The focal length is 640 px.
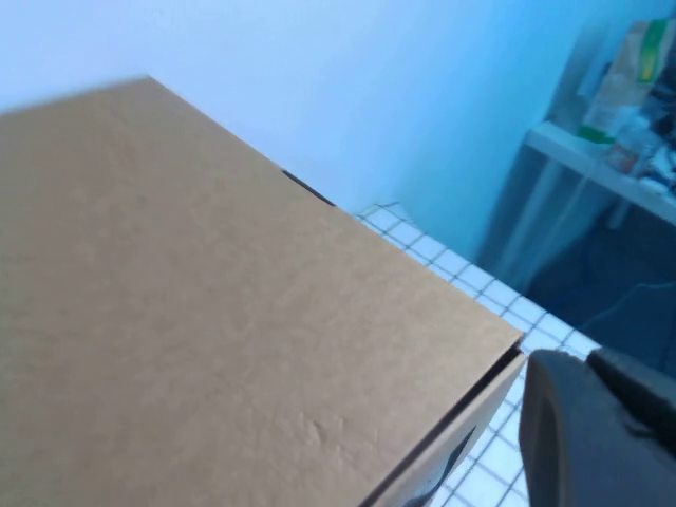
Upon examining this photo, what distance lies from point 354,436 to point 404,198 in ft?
2.33

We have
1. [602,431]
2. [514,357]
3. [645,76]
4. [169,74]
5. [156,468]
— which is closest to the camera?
[602,431]

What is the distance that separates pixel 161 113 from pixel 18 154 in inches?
4.19

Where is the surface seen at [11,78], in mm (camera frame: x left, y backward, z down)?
(227, -447, -125)

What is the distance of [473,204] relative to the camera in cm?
121.6

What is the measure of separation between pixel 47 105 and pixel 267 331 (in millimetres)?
259

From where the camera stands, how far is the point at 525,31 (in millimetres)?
976

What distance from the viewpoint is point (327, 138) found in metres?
0.76

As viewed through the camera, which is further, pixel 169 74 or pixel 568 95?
pixel 568 95

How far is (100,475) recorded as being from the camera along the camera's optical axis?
27.3cm

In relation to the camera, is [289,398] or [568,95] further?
[568,95]

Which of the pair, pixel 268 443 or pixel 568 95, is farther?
pixel 568 95

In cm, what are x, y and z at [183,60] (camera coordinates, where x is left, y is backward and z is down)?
(13.2, -54.3, -16.7)

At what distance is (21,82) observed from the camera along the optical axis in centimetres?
45.3

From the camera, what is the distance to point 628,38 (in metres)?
1.11

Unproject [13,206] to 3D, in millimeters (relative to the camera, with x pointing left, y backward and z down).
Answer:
(194, -385, -32)

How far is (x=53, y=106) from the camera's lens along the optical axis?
46.7cm

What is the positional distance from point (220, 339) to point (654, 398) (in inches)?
10.39

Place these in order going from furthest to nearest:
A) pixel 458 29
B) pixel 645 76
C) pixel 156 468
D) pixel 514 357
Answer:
pixel 645 76 → pixel 458 29 → pixel 514 357 → pixel 156 468

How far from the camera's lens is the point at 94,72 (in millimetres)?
489

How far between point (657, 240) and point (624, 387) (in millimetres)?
2442

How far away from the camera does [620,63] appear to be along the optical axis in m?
1.14

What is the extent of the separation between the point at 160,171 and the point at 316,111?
1.028 ft
